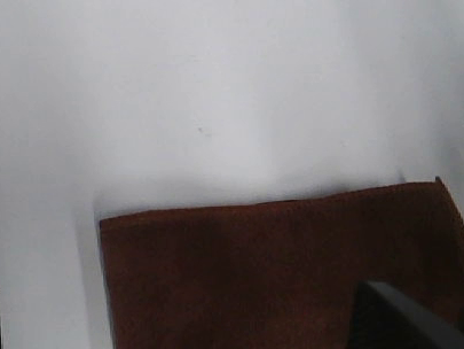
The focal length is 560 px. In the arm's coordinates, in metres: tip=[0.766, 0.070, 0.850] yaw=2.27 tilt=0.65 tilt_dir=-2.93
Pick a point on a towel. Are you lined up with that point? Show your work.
Towel: pixel (278, 318)
Going straight down, the gripper lands at: (66, 308)
Error right in the picture ≈ 0.093 m
Error up in the picture ≈ -0.003 m
Picture right, in the arm's axes = (cos(yaw), sin(yaw)) = (cos(2.27), sin(2.27)) = (-0.644, 0.765)
Picture up, in the arm's axes = (-sin(yaw), cos(yaw)) = (-0.765, -0.644)
Move = error right × picture right + error up × picture up = 0.093 × (-0.644, 0.765) + (-0.003) × (-0.765, -0.644) = (-0.058, 0.073) m
Goal = tip + move = (0.766, 0.070) + (-0.058, 0.073) = (0.708, 0.143) m
Length of the move = √((-0.058)² + 0.073²) = 0.093 m
Lined up (within 0.02 m)? 0.093 ≥ 0.02, so no
